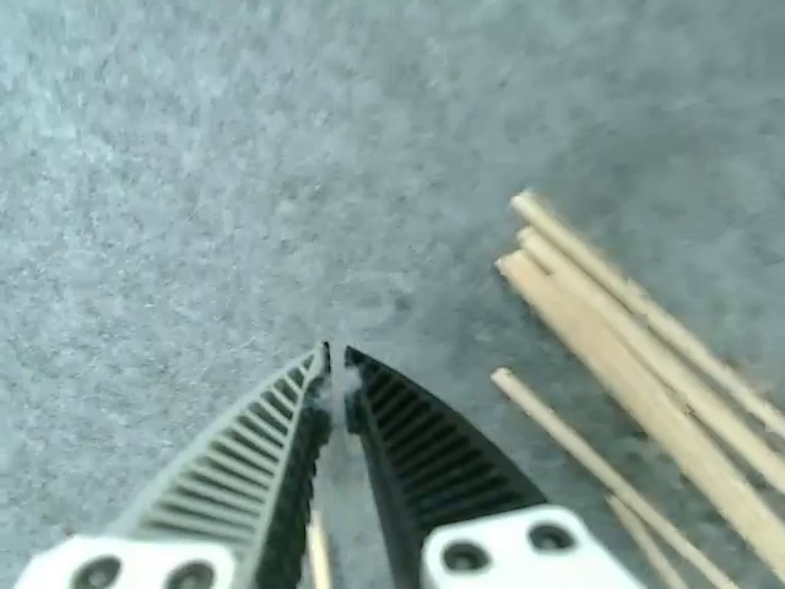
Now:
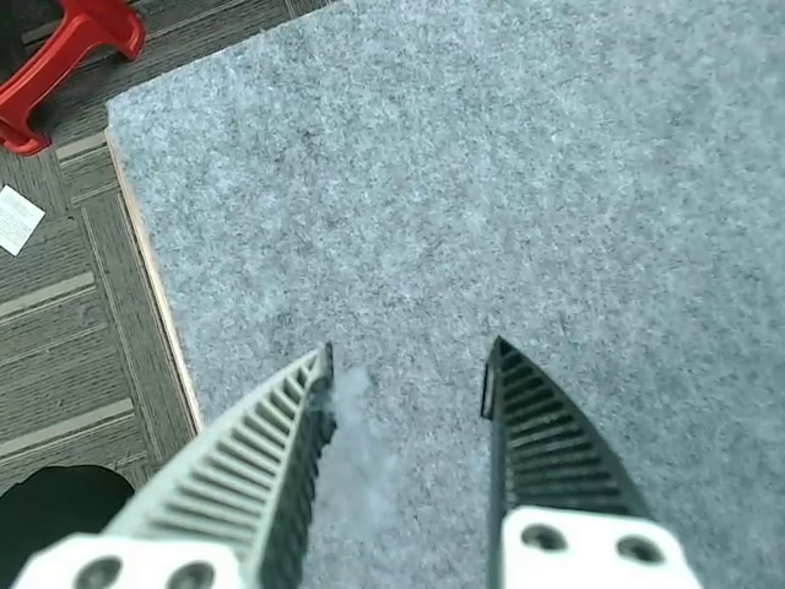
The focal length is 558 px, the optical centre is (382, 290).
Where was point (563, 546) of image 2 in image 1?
on the gripper
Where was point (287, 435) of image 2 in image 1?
on the gripper
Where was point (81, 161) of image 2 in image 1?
out of view
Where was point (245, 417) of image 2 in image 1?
on the gripper
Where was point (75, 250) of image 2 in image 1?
out of view
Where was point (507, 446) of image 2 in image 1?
on the gripper
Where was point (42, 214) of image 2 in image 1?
out of view
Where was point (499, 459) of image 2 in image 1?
on the gripper
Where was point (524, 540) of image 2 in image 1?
on the gripper
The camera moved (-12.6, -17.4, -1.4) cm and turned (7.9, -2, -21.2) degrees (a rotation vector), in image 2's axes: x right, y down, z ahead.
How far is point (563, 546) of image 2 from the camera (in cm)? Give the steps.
Same point in image 1: it moves with the camera, so can't triangulate
Depth ≈ 7.5 cm
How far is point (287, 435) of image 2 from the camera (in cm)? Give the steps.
Same point in image 1: it moves with the camera, so can't triangulate
Depth ≈ 10.6 cm
